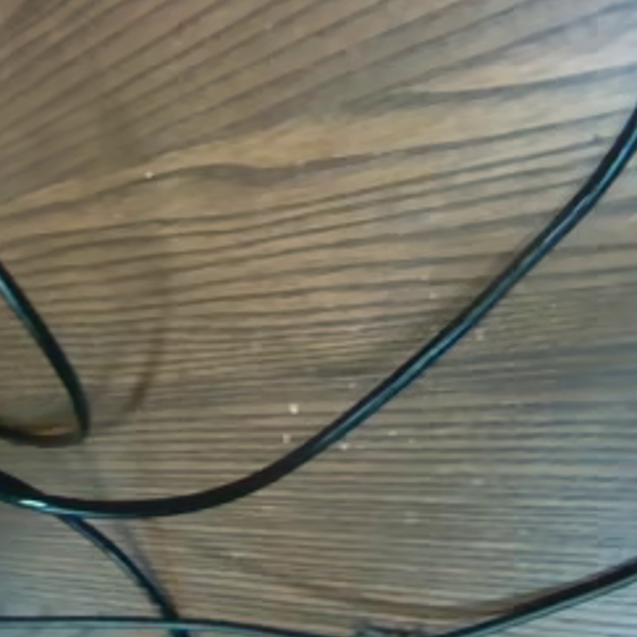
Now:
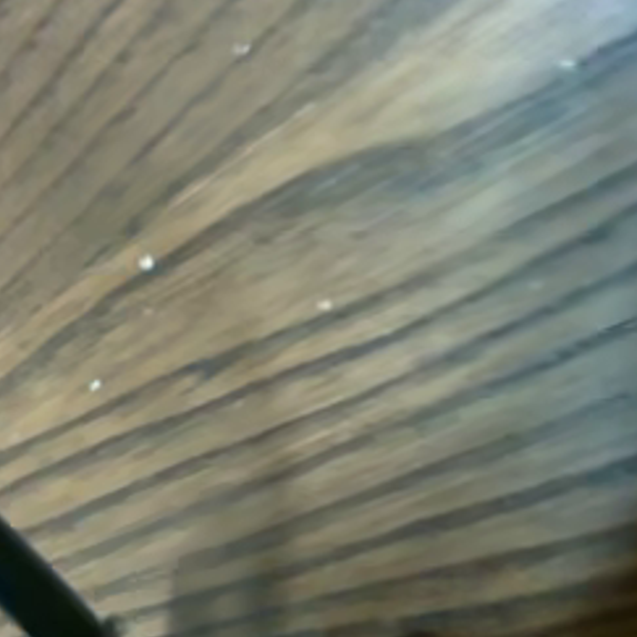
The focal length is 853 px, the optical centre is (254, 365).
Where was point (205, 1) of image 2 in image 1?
[191, 91]
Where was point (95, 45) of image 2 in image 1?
[144, 85]
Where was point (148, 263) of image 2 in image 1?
[148, 181]
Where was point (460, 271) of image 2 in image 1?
[255, 224]
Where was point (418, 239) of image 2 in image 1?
[245, 209]
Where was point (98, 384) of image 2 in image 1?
[118, 221]
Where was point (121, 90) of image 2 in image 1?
[151, 109]
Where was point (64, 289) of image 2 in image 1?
[111, 178]
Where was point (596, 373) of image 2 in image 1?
[287, 270]
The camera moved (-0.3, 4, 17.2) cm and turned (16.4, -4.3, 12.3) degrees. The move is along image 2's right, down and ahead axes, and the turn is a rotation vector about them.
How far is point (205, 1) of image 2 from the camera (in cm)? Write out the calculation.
Match in image 1: (191, 91)
Lens distortion: small
Corrected for the turn = (191, 91) rotated by (-16.4, 4.3, -12.3) degrees = (228, 355)
Shift in y = 355 - 1 = 354 px
Pixels from centre = 355 - 365 = -10 px
Depth = (focal length * move down - pixels from centre * move ahead) / shift = (853 * 4 - (-10) * 17.2) / 354 = (3412 - (-172)) / 354 = 3584 / 354 = 10.1 cm
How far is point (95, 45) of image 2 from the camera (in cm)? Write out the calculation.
Match in image 1: (144, 85)
Lens distortion: small
Corrected for the turn = (144, 85) rotated by (-16.4, 4.3, -12.3) degrees = (184, 359)
Shift in y = 359 - 45 = 314 px
Pixels from centre = 359 - 365 = -6 px
Depth = (focal length * move down - pixels from centre * move ahead) / shift = (853 * 4 - (-6) * 17.2) / 314 = (3412 - (-103.2)) / 314 = 3515.2 / 314 = 11.2 cm
